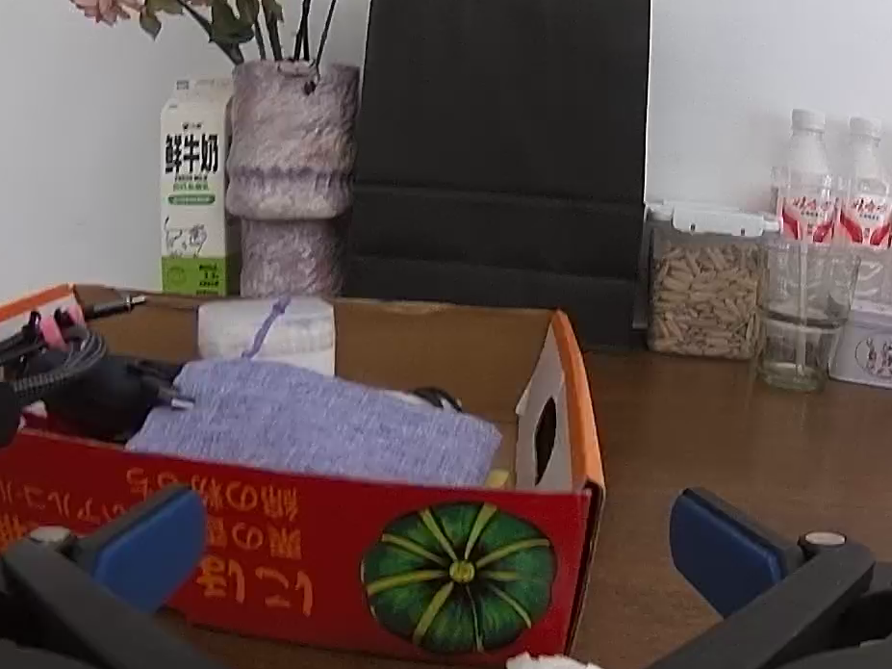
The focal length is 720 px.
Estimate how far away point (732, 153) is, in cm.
64.9
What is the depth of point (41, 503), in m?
0.224
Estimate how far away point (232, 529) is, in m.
0.215
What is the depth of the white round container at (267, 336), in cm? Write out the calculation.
True size ≈ 6.9 cm
Edges: (196, 332), (335, 336)
Size in pixels = √((335 - 196)² + (336 - 332)²) = 139 px
Depth = focal length · true size / size in pixels = 720 · 6.9 / 139 = 35.7 cm
